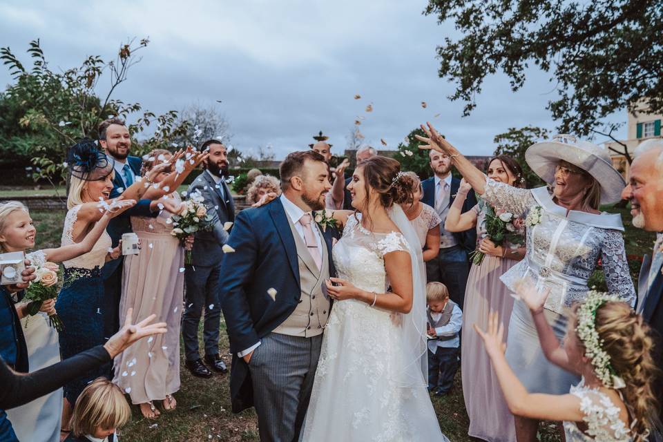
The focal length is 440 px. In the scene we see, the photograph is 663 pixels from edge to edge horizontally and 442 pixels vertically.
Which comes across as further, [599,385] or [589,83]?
[589,83]

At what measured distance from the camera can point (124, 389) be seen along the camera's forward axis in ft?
14.6

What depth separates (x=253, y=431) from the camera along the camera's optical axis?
4191 millimetres

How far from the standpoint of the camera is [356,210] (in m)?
3.82

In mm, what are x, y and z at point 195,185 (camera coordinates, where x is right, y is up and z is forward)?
(-1691, 441, 5500)

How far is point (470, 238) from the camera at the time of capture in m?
5.73

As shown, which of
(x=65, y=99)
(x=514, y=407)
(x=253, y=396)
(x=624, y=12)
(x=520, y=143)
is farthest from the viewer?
(x=520, y=143)

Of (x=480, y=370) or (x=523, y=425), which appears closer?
(x=523, y=425)

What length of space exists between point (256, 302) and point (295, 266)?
0.36m

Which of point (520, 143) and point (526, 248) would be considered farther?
point (520, 143)

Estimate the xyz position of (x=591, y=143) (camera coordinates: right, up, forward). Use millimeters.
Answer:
(1894, 561, 3232)

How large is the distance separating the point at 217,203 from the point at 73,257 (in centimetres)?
216

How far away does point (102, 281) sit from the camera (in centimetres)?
402

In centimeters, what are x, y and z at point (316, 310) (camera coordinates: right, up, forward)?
(-10, -63, 312)

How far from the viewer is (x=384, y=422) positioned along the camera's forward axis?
314cm

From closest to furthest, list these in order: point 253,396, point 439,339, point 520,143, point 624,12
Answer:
point 253,396 → point 439,339 → point 624,12 → point 520,143

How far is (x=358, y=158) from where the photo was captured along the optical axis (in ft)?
18.4

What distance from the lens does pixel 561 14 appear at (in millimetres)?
11883

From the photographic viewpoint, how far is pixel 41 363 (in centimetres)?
320

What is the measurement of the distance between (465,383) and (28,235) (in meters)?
3.96

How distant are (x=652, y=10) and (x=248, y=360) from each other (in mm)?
13167

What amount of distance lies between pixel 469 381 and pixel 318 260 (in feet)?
7.42

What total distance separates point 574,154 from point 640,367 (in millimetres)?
1712
